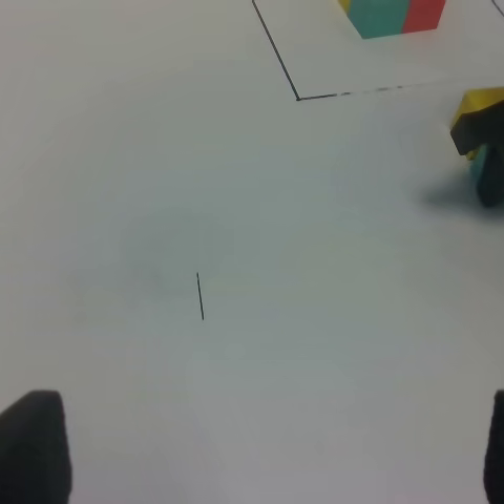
<question>Should the jaws be shifted right to match up with the yellow block at (476,100)?
Options: Yes | No</question>
<answer>Yes</answer>
<question>What forward advance puts the fingertips level with the yellow block at (476,100)?
Options: 115 cm | 40 cm | 24 cm | 68 cm</question>
<answer>40 cm</answer>
